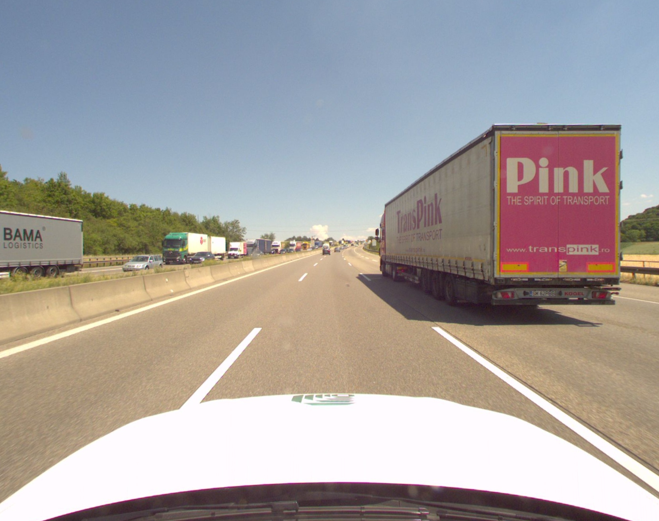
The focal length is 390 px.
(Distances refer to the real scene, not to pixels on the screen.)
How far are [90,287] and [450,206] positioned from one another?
9329 millimetres

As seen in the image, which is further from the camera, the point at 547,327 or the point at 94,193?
the point at 94,193

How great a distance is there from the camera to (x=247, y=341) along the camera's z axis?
6542 millimetres

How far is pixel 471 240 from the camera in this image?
9.00 metres

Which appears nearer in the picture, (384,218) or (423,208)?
(423,208)

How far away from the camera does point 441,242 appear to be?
1123 centimetres

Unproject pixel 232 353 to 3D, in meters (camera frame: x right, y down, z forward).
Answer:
(-1.47, 1.37, 5.84)

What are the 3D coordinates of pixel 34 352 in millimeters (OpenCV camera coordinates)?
(-4600, 1406, 5921)

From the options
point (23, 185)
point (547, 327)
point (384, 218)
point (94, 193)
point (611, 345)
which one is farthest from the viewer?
point (94, 193)

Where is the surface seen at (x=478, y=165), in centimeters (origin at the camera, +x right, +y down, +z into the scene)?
(328, -206, 852)

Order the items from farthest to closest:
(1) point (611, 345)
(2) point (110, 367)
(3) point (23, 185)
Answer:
(3) point (23, 185)
(1) point (611, 345)
(2) point (110, 367)

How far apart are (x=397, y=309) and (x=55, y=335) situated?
756cm

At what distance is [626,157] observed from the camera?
7009 millimetres

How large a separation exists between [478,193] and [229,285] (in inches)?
475

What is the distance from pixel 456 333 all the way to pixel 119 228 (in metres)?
77.3

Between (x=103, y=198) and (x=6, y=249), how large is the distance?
5756 centimetres

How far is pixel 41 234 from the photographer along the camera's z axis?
23580 millimetres

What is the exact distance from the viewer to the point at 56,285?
378 inches

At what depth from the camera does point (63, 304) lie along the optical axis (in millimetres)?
8240

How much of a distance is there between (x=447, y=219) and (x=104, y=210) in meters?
75.4

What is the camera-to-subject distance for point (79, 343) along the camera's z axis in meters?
6.44

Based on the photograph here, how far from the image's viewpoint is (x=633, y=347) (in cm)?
613

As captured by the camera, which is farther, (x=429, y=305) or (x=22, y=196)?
(x=22, y=196)
